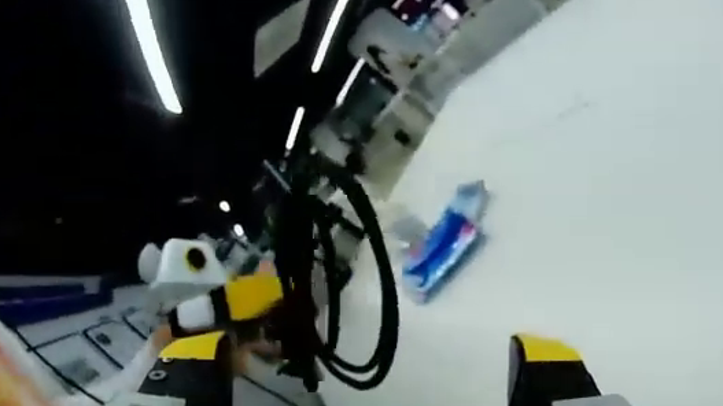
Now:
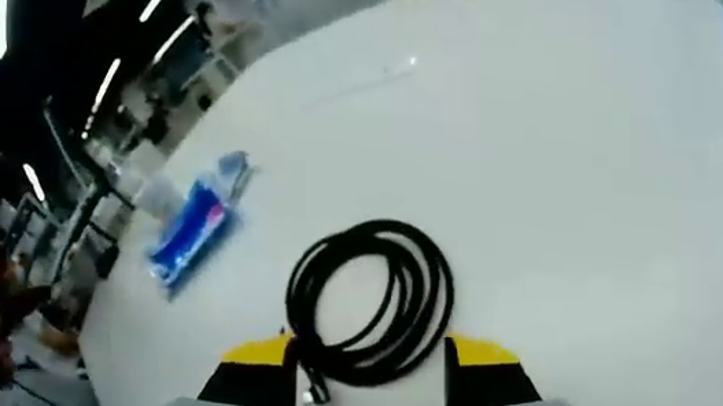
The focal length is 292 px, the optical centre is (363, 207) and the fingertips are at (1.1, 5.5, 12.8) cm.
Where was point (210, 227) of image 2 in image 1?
[463, 243]
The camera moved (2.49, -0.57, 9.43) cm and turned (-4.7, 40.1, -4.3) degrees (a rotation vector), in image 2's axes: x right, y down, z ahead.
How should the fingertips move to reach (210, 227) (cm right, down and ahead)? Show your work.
Match in image 1: (463, 243)
Lens distortion: too large to triangulate
Estimated depth ≈ 29.6 cm
Right of the camera ≈ -17.2 cm
Down from the camera ≈ 2.2 cm
From the fingertips = (right, down, depth) - fingertips = (-17.2, 2.2, 29.6) - (1.1, 5.5, 12.8) = (-18.3, -3.3, 16.8) cm
Between the fingers? no
